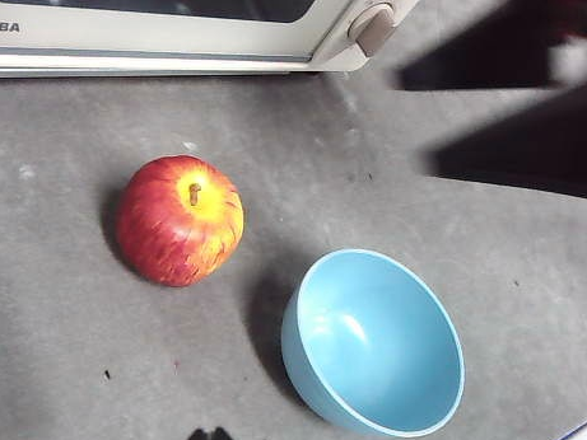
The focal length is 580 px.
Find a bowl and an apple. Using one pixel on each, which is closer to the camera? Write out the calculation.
Bowl: pixel (369, 341), depth ~ 40.9 cm
Apple: pixel (180, 218), depth ~ 32.0 cm
Comparison: 32.0 < 40.9
Closer to the camera: apple
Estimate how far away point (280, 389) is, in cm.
37.4
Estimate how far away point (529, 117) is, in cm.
20.2
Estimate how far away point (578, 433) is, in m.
0.477
